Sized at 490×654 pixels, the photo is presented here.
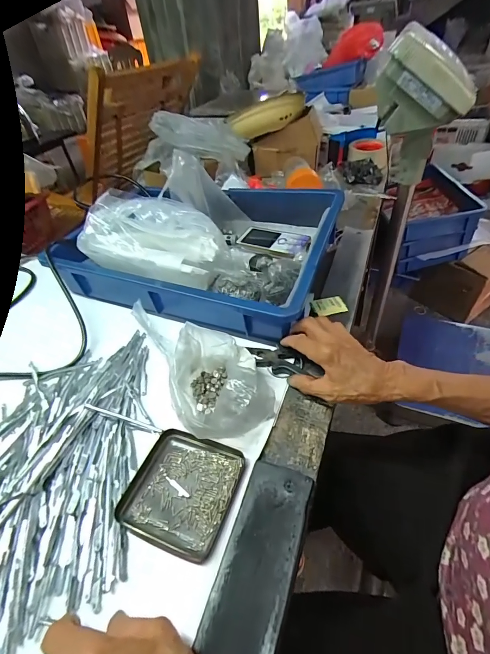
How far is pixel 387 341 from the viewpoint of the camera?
149.7cm

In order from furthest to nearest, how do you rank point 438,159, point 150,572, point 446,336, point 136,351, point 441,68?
1. point 438,159
2. point 446,336
3. point 441,68
4. point 136,351
5. point 150,572

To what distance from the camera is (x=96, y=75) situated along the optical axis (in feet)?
3.34

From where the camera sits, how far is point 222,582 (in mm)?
253

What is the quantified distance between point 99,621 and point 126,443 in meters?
0.15

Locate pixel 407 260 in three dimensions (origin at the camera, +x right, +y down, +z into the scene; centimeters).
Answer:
(59.1, -24.0, 120.7)

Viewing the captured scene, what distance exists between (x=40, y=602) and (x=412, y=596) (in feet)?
1.28

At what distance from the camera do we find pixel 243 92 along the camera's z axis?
4.975 ft

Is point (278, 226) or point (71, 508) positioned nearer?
point (71, 508)

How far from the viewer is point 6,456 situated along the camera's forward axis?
0.35 m

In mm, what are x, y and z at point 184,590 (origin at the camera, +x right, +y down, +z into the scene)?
(-46, 204, 257)

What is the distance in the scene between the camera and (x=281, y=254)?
1.807ft

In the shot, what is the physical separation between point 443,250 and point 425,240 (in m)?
0.10

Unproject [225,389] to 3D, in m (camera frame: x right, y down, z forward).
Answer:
(-0.022, 0.069, 0.371)

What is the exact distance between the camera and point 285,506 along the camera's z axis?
0.949 feet

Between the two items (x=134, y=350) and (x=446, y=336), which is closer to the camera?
(x=134, y=350)

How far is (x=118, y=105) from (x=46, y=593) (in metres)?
1.55

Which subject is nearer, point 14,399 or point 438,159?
point 14,399

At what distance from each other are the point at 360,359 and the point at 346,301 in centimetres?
15.9

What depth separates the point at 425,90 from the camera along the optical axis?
0.54 metres

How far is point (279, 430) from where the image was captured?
354mm

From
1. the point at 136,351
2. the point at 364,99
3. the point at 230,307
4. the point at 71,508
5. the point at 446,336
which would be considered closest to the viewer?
the point at 71,508

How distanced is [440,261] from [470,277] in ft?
0.43
